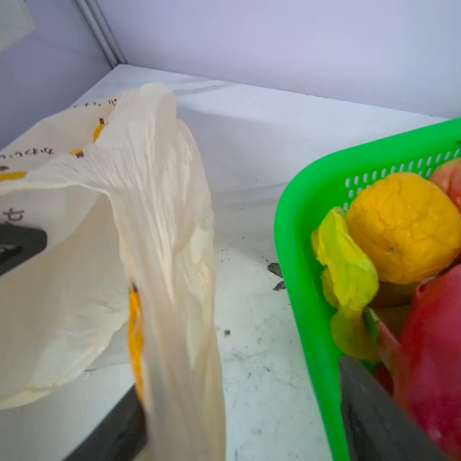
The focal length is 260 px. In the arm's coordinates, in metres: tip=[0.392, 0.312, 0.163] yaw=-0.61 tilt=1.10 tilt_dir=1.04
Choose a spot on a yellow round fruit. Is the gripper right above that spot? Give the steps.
Yellow round fruit: pixel (405, 224)
Where the gripper would land: (278, 399)
Gap right in the picture: about 0.085 m
Gap up in the picture: about 0.069 m
Picture right, in the arm's axes = (cos(yaw), sin(yaw)) = (cos(-0.61), sin(-0.61)) = (0.820, -0.573)
Picture up, in the arm's axes = (-sin(yaw), cos(yaw)) = (0.573, 0.820)
Move = gap right * picture right + gap up * picture up = 0.085 * (0.820, -0.573) + 0.069 * (0.573, 0.820) = (0.109, 0.008) m
New position = tip + move = (0.392, 0.312) + (0.109, 0.008) = (0.501, 0.320) m
Distance to move = sqrt(0.109^2 + 0.008^2) = 0.109 m
Lined up (within 0.02 m)? 0.109 >= 0.02, so no
